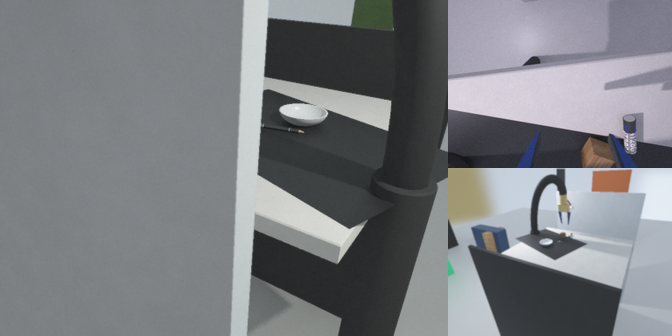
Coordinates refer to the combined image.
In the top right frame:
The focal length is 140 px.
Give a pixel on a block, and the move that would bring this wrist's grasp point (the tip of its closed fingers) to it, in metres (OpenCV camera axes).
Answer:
(596,154), offset (0.041, 0.053, 0.069)

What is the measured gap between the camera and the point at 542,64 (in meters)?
0.221

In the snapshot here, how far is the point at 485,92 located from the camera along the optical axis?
21.9 centimetres

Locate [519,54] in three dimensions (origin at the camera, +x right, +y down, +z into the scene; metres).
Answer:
(-0.313, -0.232, 1.111)

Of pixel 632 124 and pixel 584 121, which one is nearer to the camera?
pixel 632 124

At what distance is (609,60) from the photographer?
0.197 m

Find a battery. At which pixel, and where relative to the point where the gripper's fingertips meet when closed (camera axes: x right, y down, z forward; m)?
(629, 134), offset (0.092, 0.024, 0.074)

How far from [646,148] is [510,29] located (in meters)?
1.073

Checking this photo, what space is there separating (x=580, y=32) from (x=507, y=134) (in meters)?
0.947

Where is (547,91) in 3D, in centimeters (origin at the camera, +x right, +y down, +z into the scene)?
(-1.9, 1.2, 21.6)

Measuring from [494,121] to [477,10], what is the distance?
106.6 centimetres

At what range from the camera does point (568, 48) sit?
3.565 ft

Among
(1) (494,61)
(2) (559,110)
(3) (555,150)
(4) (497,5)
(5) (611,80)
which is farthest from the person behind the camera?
(1) (494,61)

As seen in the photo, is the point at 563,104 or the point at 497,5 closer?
the point at 563,104

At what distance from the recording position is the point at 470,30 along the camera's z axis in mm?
1054

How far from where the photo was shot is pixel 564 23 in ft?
3.345

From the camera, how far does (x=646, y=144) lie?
0.817ft

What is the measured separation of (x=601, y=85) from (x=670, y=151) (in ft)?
0.606

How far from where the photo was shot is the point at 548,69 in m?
0.203
